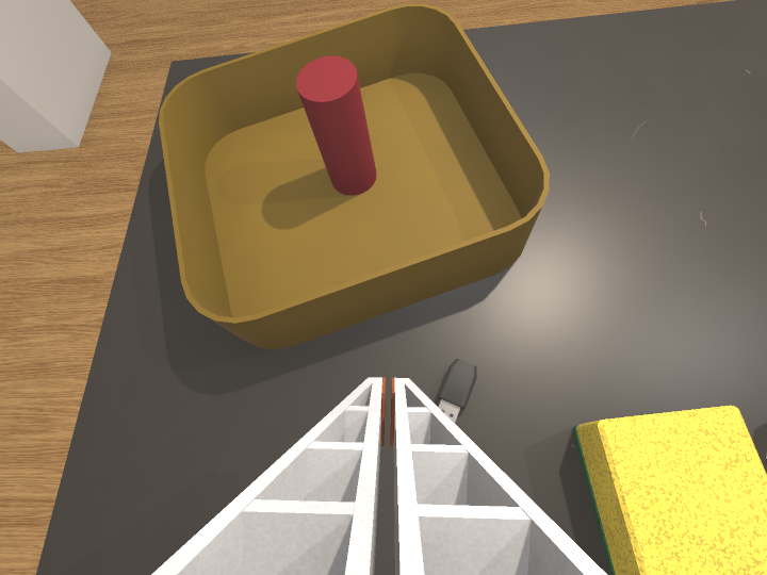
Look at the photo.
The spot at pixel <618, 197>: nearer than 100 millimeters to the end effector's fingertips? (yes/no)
no
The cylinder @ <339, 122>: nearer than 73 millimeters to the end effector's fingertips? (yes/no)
no
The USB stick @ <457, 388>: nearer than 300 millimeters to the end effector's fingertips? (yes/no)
yes
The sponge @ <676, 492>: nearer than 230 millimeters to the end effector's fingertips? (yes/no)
yes
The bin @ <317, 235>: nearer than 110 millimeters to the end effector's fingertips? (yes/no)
no
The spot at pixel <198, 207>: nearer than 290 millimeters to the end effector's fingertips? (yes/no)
yes
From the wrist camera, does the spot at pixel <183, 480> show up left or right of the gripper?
left
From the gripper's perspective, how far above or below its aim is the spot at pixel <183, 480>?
down by 86 millimeters
